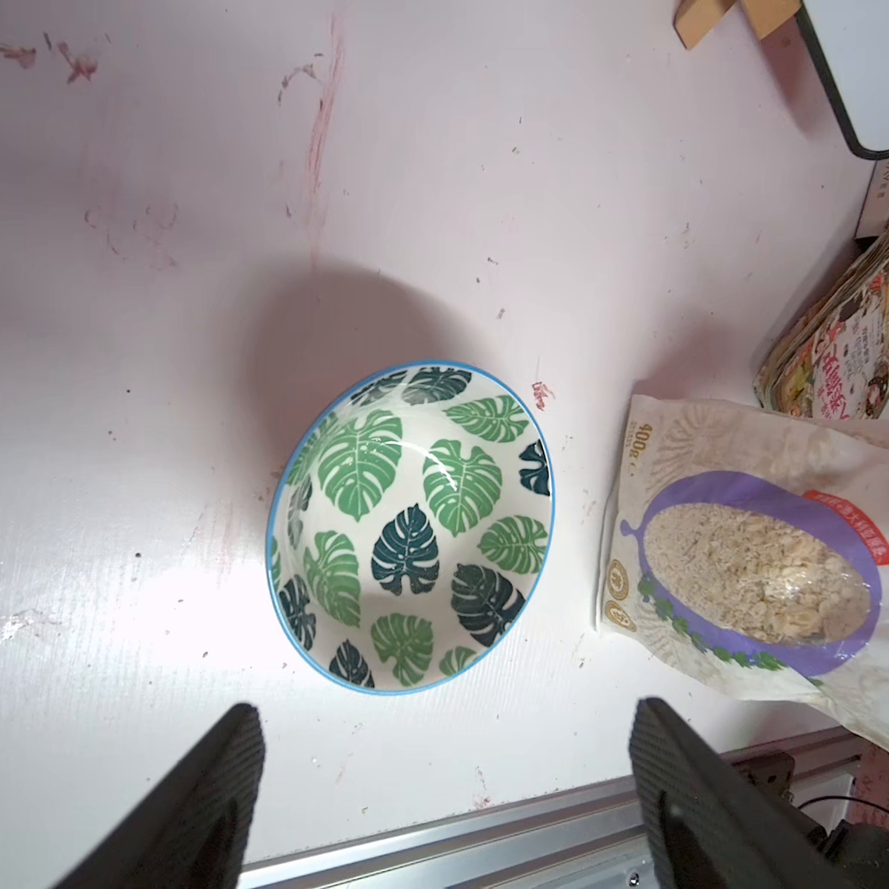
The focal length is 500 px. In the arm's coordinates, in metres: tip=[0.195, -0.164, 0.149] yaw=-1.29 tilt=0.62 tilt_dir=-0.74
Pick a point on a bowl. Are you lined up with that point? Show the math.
Bowl: pixel (415, 501)
Going straight down, the gripper lands at: (300, 548)
Error right in the picture ≈ 0.061 m
Error up in the picture ≈ 0.001 m
Picture right, in the arm's axes = (cos(yaw), sin(yaw)) = (cos(-1.29), sin(-1.29)) = (0.277, -0.961)
Picture up, in the arm's axes = (-sin(yaw), cos(yaw)) = (0.961, 0.277)
Move = error right × picture right + error up × picture up = 0.061 × (0.277, -0.961) + 0.001 × (0.961, 0.277) = (0.018, -0.058) m
Goal = tip + move = (0.195, -0.164) + (0.018, -0.058) = (0.213, -0.222) m
Length of the move = √(0.018² + (-0.058)²) = 0.061 m
Lined up (within 0.02 m)? 0.061 ≥ 0.02, so no
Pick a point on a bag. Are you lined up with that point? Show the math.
Bag: pixel (879, 572)
Going straight down, the gripper lands at: (300, 548)
Error right in the picture ≈ 0.215 m
Error up in the picture ≈ -0.020 m
Picture right, in the arm's axes = (cos(yaw), sin(yaw)) = (cos(-1.29), sin(-1.29)) = (0.277, -0.961)
Picture up, in the arm's axes = (-sin(yaw), cos(yaw)) = (0.961, 0.277)
Move = error right × picture right + error up × picture up = 0.215 × (0.277, -0.961) + (-0.020) × (0.961, 0.277) = (0.040, -0.212) m
Goal = tip + move = (0.195, -0.164) + (0.040, -0.212) = (0.235, -0.376) m
Length of the move = √(0.040² + (-0.212)²) = 0.216 m
Lined up (within 0.02 m)? 0.216 ≥ 0.02, so no
